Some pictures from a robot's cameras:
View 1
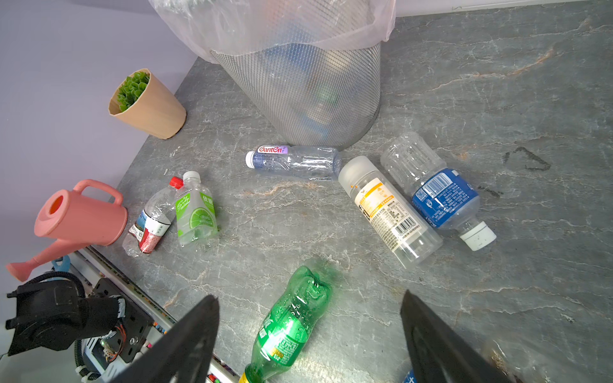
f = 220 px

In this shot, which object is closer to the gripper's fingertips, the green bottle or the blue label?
the green bottle
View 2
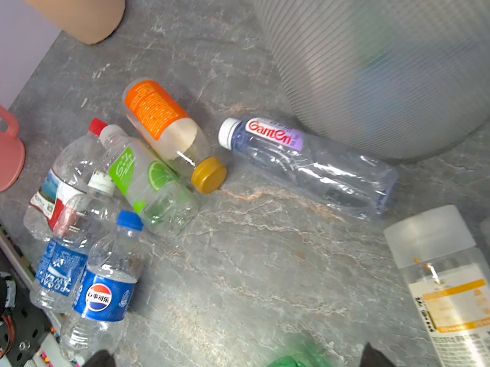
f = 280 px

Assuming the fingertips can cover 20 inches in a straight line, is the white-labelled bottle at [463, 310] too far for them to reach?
no
